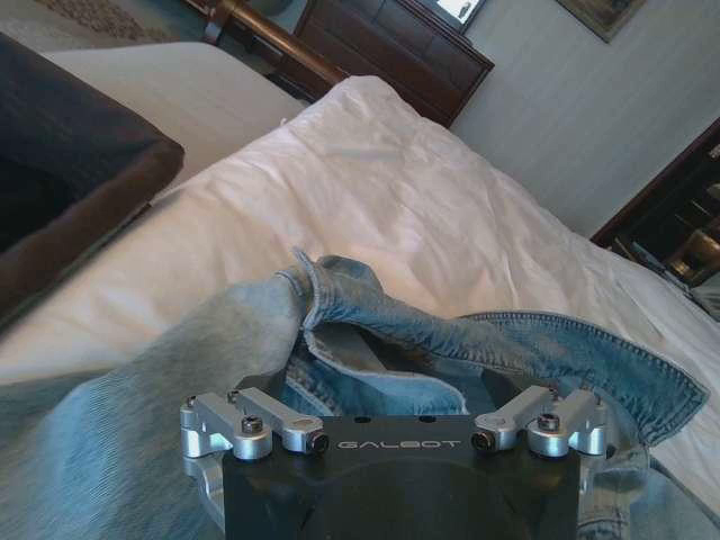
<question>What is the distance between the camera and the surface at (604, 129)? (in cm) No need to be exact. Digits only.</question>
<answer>325</answer>
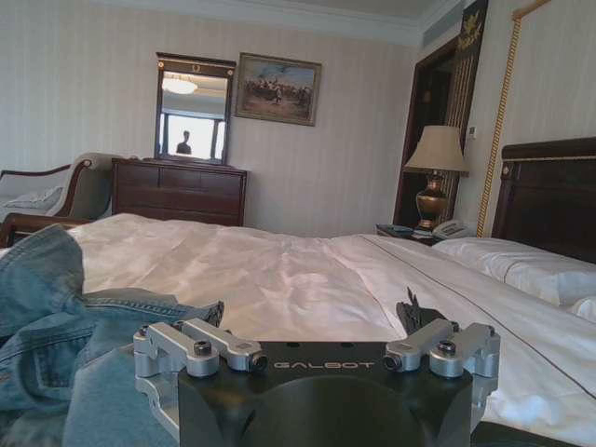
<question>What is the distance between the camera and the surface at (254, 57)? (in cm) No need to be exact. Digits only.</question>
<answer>355</answer>
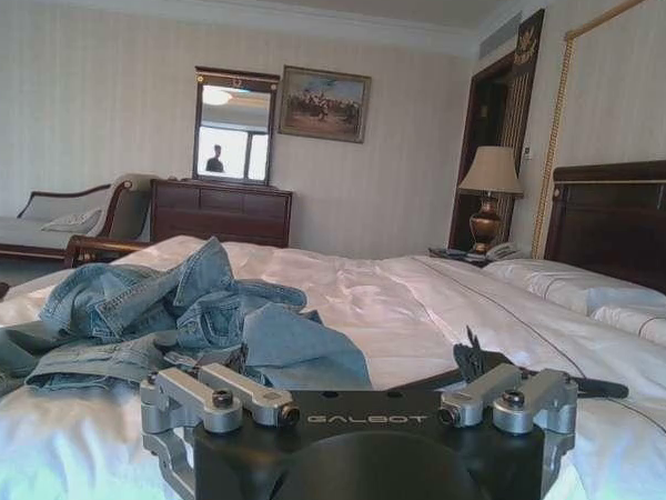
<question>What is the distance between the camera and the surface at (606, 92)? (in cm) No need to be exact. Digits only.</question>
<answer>222</answer>
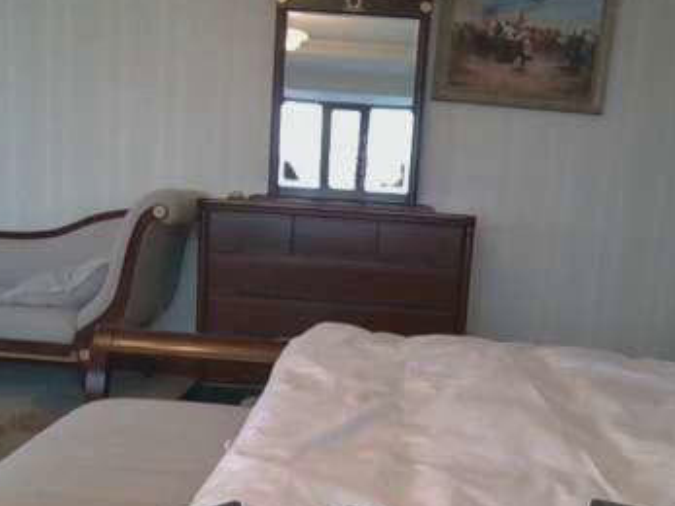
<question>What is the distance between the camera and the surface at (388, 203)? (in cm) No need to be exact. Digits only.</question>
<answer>365</answer>
